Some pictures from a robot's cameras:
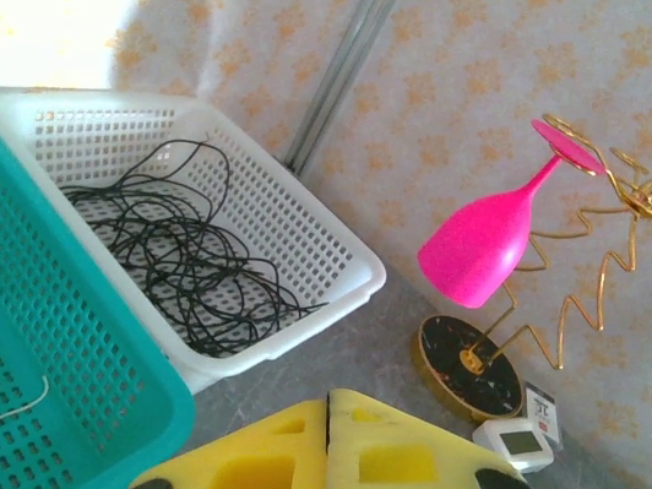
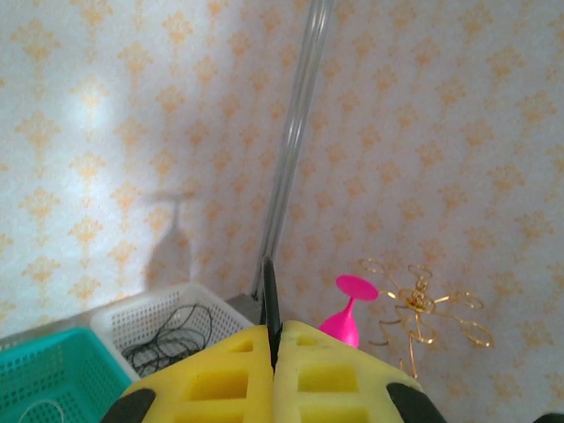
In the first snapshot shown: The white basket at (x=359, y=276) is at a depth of 0.51 meters.
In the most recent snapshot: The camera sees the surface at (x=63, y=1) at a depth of 0.50 meters.
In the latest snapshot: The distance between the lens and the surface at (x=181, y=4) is 0.62 meters.
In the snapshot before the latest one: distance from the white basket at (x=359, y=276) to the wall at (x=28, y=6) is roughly 0.40 meters
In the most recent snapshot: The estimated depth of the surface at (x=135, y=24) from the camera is 0.58 meters.
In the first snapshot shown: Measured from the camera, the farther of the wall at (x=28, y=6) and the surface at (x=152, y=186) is the surface at (x=152, y=186).
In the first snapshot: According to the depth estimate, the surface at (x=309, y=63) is 0.73 meters from the camera.
